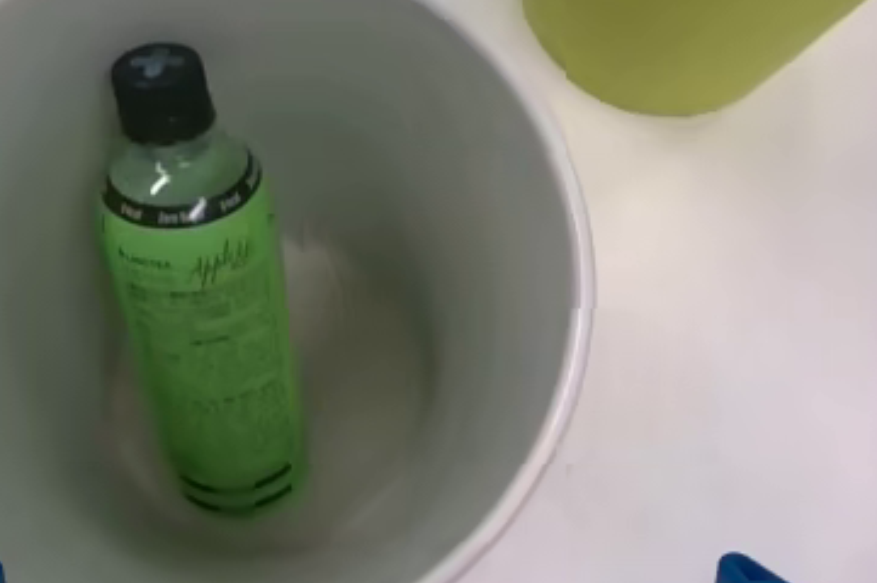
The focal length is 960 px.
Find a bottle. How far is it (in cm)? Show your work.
Pixel: (188, 229)
Endpoints: (118, 299), (281, 258)
Size in the image = √((281 - 118)² + (299 - 258)²) = 168 px
Physical size ≈ 6.1 cm
Depth = focal length · physical size / size in the image = 960 · 6.1 / 168 = 34.9 cm
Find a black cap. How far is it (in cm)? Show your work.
Pixel: (154, 95)
Endpoints: (152, 45), (173, 143)
Size in the image = √((173 - 152)² + (143 - 45)²) = 100 px
Physical size ≈ 3.3 cm
Depth = focal length · physical size / size in the image = 960 · 3.3 / 100 = 31.7 cm
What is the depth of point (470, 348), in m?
0.38
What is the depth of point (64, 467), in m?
0.38
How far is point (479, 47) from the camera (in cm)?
26.6
